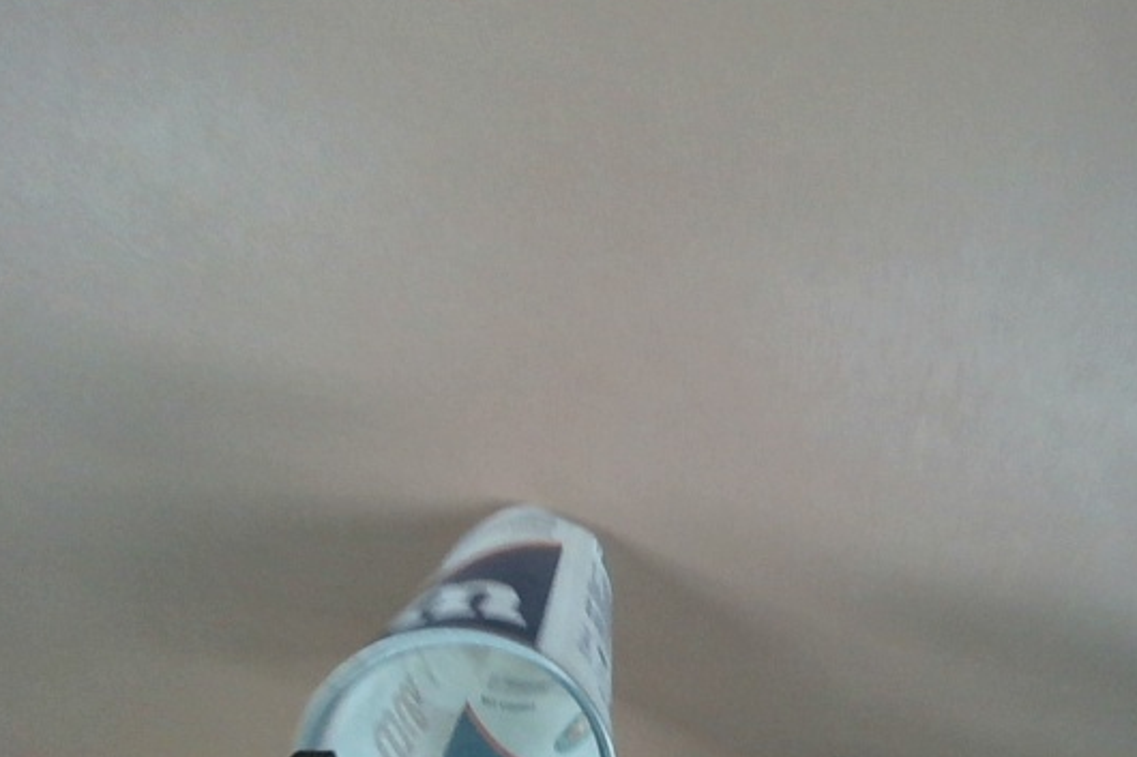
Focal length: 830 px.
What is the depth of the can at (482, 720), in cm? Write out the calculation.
Actual size ≈ 7.9 cm
Opposite edges: (300, 727), (609, 716)
Apparent size = √((609 - 300)² + (727 - 716)²) = 309 px
Depth = focal length × actual size / apparent size = 830 × 7.9 / 309 = 21.2 cm
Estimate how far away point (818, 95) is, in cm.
37.2
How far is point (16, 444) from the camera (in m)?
0.381
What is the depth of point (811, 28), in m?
0.367
